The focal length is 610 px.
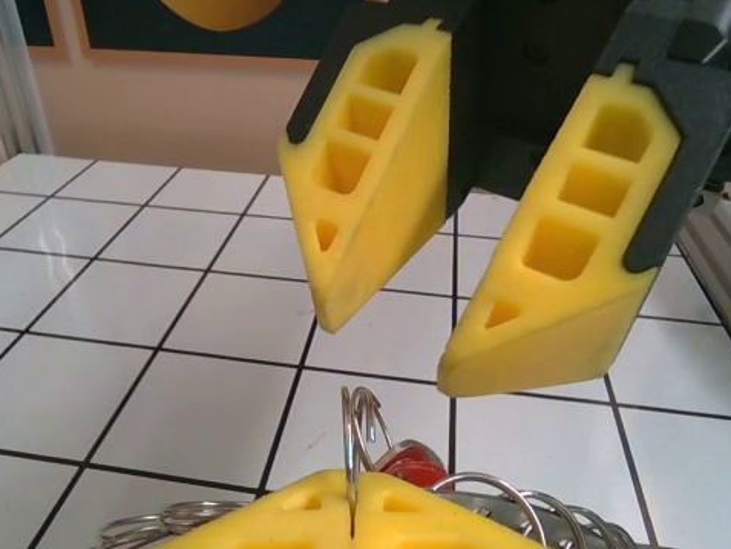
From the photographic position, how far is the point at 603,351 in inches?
4.48

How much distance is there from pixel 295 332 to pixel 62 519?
0.188 metres

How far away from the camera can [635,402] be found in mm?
385

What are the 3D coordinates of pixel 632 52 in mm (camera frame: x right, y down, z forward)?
(50, -41, 114)

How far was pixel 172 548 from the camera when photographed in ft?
0.223

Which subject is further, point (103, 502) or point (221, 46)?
point (221, 46)

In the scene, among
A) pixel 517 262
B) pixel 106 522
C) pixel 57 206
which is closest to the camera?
pixel 517 262

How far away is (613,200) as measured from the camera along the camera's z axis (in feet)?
0.362

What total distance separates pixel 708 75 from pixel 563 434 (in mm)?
288

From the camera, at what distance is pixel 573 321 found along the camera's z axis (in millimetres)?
104

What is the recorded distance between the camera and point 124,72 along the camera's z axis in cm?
67.7

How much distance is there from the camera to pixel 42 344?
16.08 inches

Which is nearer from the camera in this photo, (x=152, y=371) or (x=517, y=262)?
(x=517, y=262)

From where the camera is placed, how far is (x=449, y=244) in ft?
1.782

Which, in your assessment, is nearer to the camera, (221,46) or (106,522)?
(106,522)

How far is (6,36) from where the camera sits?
655 mm

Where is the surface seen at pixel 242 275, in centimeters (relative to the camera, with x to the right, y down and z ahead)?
(-10.0, 0.1, 49.0)

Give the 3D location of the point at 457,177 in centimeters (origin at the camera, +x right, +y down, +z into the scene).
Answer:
(2.5, -2.6, 16.6)

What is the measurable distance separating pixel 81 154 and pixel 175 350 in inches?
17.37

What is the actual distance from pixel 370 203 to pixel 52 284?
42.7 centimetres

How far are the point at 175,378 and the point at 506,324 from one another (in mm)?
323

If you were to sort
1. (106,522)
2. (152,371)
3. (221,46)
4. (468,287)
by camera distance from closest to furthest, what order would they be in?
(106,522)
(152,371)
(468,287)
(221,46)
